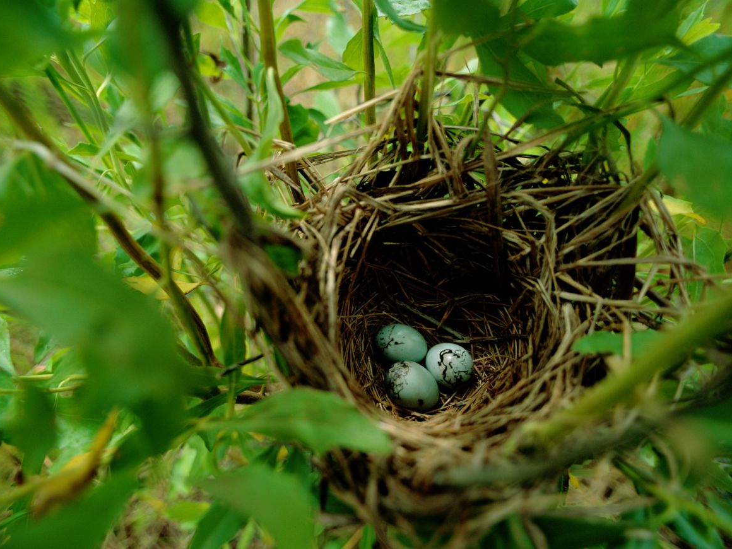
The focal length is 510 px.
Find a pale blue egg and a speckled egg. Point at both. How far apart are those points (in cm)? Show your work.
Pale blue egg: at (401, 343), depth ≈ 21.9 cm
Speckled egg: at (412, 386), depth ≈ 20.5 cm
Gap across the image ≈ 1.6 cm
Depth gap = 21.9 − 20.5 = 1.4 cm
Straight-line distance = √(gap across the image² + depth gap²) = √(1.6² + 1.4²) = 2.1 cm
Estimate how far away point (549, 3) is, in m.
0.147
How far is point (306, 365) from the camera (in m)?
0.124
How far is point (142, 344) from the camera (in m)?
0.088
